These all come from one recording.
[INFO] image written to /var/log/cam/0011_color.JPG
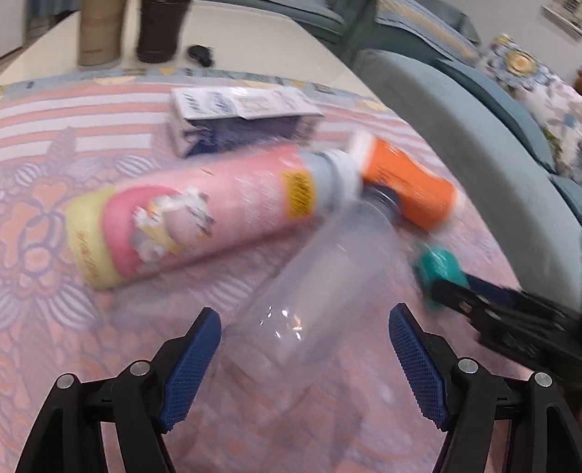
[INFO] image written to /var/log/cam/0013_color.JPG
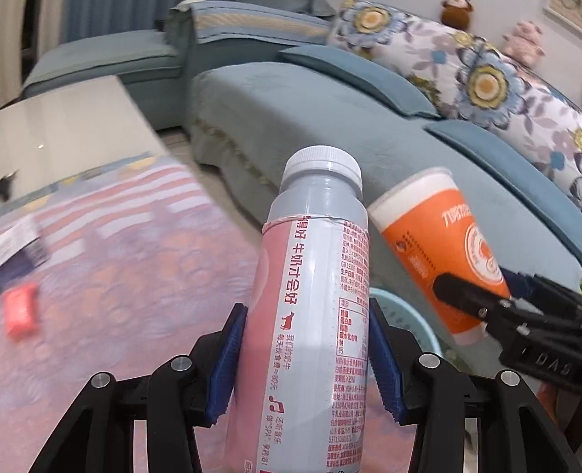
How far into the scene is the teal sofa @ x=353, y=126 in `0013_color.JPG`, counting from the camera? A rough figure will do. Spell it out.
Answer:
sixty-five centimetres
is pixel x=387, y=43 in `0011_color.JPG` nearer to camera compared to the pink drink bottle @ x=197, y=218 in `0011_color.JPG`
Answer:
nope
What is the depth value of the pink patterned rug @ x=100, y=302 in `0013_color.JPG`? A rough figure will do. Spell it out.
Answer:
twenty-four centimetres
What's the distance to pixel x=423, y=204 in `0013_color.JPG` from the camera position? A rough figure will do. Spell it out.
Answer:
sixteen centimetres
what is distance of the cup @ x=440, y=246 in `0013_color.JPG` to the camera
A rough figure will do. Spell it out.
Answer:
sixteen centimetres
